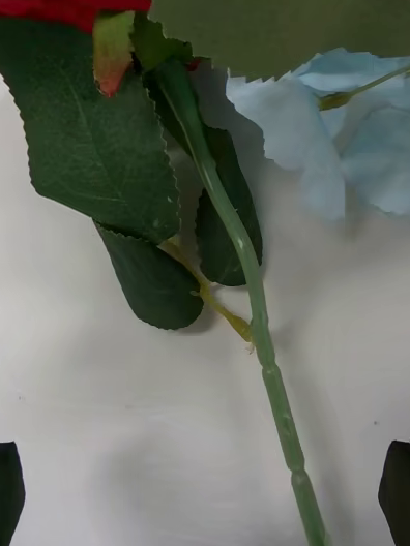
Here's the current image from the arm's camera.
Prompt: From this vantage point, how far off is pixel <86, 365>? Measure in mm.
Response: 147 mm.

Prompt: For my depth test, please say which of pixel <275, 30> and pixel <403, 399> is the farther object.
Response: My answer is pixel <403, 399>.

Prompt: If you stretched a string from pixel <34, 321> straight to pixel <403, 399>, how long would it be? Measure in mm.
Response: About 130 mm apart.

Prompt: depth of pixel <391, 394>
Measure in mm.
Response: The camera is 133 mm from pixel <391, 394>.

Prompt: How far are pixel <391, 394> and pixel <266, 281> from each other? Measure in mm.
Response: It's about 54 mm.

